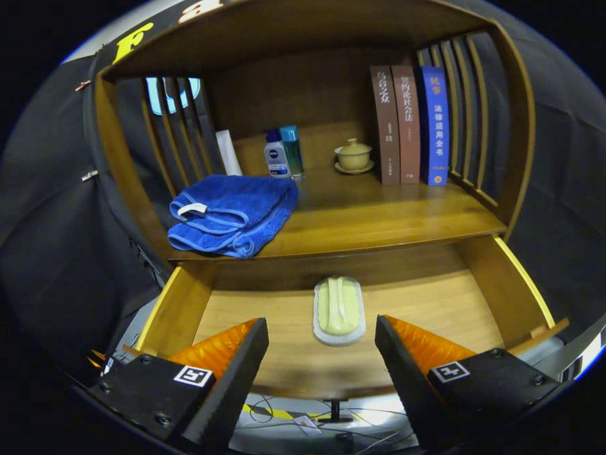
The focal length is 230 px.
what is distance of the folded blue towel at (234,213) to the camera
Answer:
roughly 29.8 cm
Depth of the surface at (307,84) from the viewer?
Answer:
roughly 42.1 cm
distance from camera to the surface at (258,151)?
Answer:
roughly 54.7 cm
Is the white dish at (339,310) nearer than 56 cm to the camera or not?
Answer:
yes
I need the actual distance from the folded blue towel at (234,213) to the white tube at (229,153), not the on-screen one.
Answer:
roughly 25.4 cm
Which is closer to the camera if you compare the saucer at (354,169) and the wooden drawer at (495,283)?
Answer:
the wooden drawer
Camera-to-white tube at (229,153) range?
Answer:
roughly 47.0 cm
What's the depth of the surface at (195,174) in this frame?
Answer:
roughly 42.8 cm
